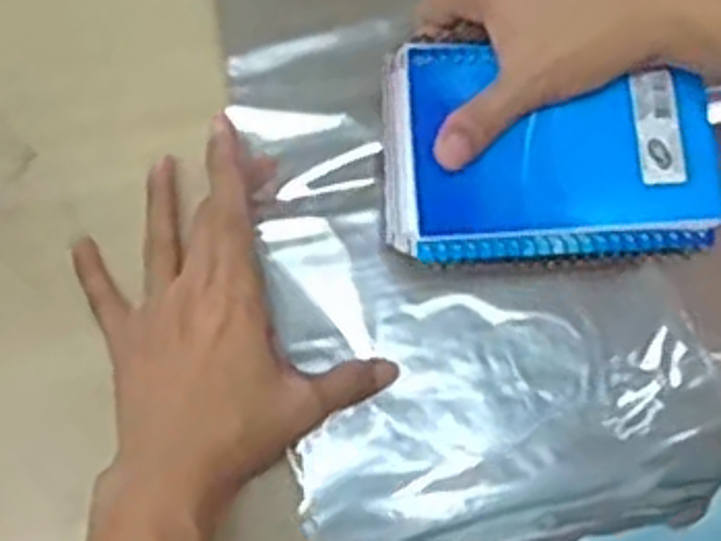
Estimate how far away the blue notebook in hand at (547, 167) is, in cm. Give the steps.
Endpoints: (382, 153), (720, 155)
Physical size ≈ 14.4 cm
Size in pixels = √((720 - 382)² + (155 - 153)²) = 338 px
Focal length ≈ 1170 px
Depth = focal length × physical size / size in pixels = 1170 × 14.4 / 338 = 49.8 cm
